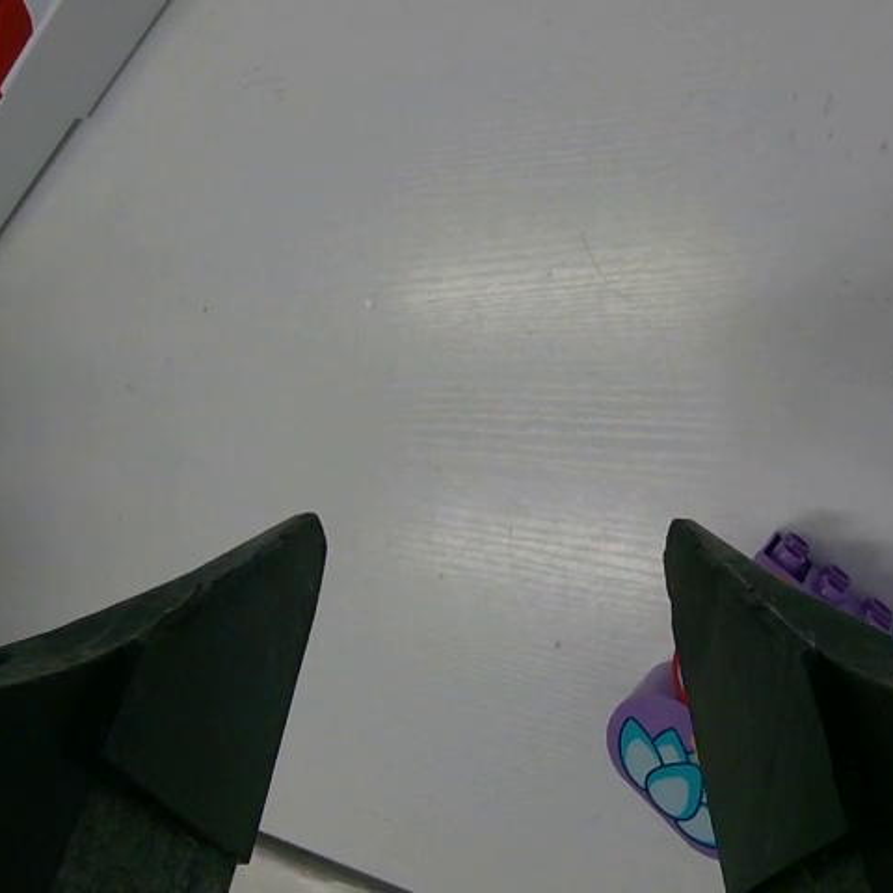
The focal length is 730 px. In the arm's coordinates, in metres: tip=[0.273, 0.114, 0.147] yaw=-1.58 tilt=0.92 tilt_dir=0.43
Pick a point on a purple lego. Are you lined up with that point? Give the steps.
Purple lego: at (786, 557)
Going straight down, the gripper lands at: (684, 472)
Offset right in the image: about 0.039 m
Offset up in the image: about -0.023 m
Image right, in the arm's axes = (cos(yaw), sin(yaw)) = (cos(-1.58), sin(-1.58)) = (-0.009, -1.000)
Image up, in the arm's axes = (-sin(yaw), cos(yaw)) = (1.000, -0.009)
Move = offset right * image right + offset up * image up = 0.039 * (-0.009, -1.000) + (-0.023) * (1.000, -0.009) = (-0.023, -0.039) m
Goal = tip + move = (0.273, 0.114) + (-0.023, -0.039) = (0.250, 0.075) m
Distance to move = sqrt((-0.023)^2 + (-0.039)^2) = 0.045 m
Lined up (within 0.02 m)? 0.045 >= 0.02, so no
